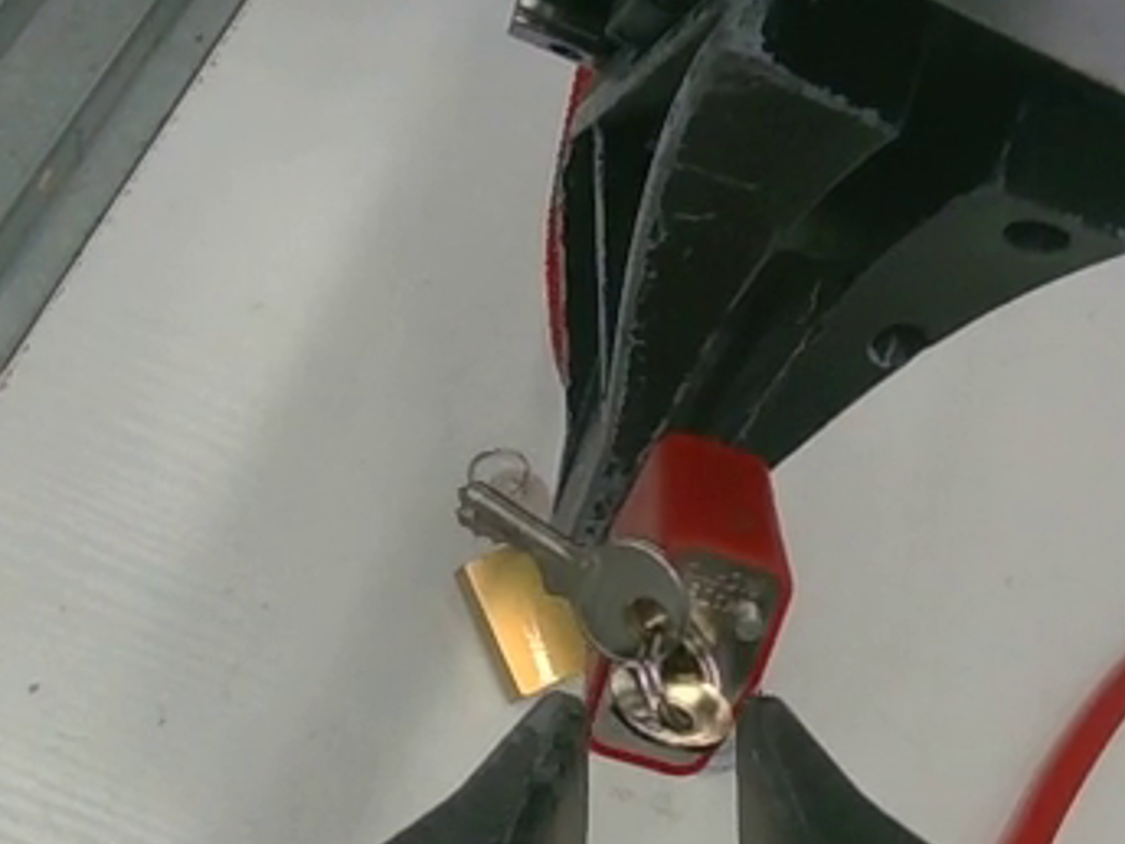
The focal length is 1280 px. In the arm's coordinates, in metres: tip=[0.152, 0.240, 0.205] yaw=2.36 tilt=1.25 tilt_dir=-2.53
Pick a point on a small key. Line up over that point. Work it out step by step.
Small key: pixel (623, 590)
Spot straight below the gripper: (663, 725)
Error right in the picture ≈ -0.008 m
Error up in the picture ≈ 0.015 m
Picture right, in the arm's axes = (cos(yaw), sin(yaw)) = (cos(2.36), sin(2.36)) = (-0.710, 0.704)
Picture up, in the arm's axes = (-sin(yaw), cos(yaw)) = (-0.704, -0.710)
Move = error right × picture right + error up × picture up = -0.008 × (-0.710, 0.704) + 0.015 × (-0.704, -0.710) = (-0.005, -0.016) m
New position = tip + move = (0.152, 0.240) + (-0.005, -0.016) = (0.147, 0.224) m
Length of the move = √((-0.005)² + (-0.016)²) = 0.017 m
Lined up to begin with (within 0.02 m)? 0.017 < 0.02, so yes
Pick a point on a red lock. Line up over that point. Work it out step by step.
Red lock: pixel (704, 508)
Spot straight below the gripper: (663, 725)
Error right in the picture ≈ 0.003 m
Error up in the picture ≈ 0.027 m
Picture right, in the arm's axes = (cos(yaw), sin(yaw)) = (cos(2.36), sin(2.36)) = (-0.710, 0.704)
Picture up, in the arm's axes = (-sin(yaw), cos(yaw)) = (-0.704, -0.710)
Move = error right × picture right + error up × picture up = 0.003 × (-0.710, 0.704) + 0.027 × (-0.704, -0.710) = (-0.021, -0.017) m
New position = tip + move = (0.152, 0.240) + (-0.021, -0.017) = (0.131, 0.223) m
Length of the move = √((-0.021)² + (-0.017)²) = 0.027 m
Lined up to begin with (within 0.02 m)? 0.027 ≥ 0.02, so no
